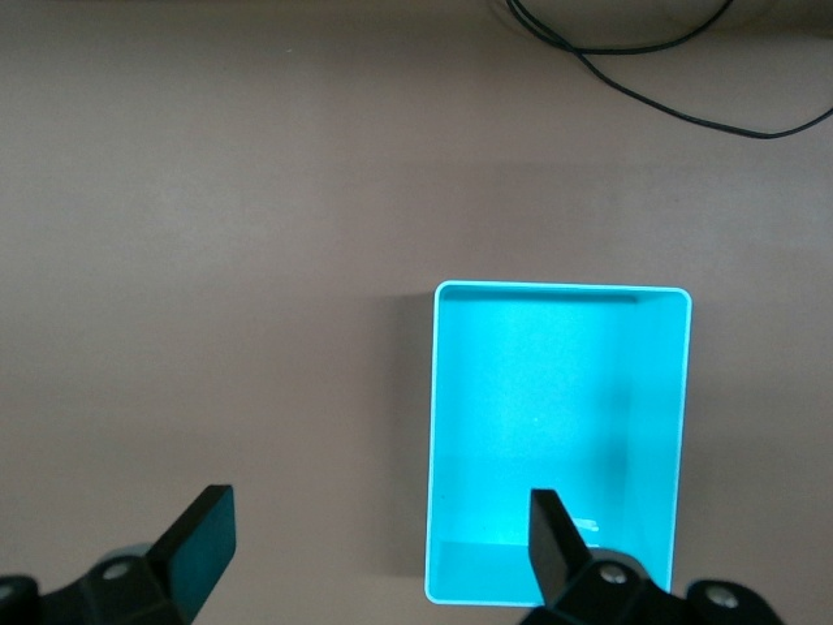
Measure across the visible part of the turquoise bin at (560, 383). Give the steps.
Actual size ≈ 26.3 cm
Edges: (431, 441), (679, 450)
Size in pixels = √((679 − 431)² + (450 − 441)²) = 248 px
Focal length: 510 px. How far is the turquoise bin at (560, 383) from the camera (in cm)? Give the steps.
Depth = focal length × actual size / size in pixels = 510 × 26.3 / 248 = 54.1 cm
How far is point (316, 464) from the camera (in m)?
0.592
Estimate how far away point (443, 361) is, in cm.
57.9
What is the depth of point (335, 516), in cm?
59.5
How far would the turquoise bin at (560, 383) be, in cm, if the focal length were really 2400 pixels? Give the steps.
Depth = focal length × actual size / size in pixels = 2400 × 26.3 / 248 = 254.5 cm
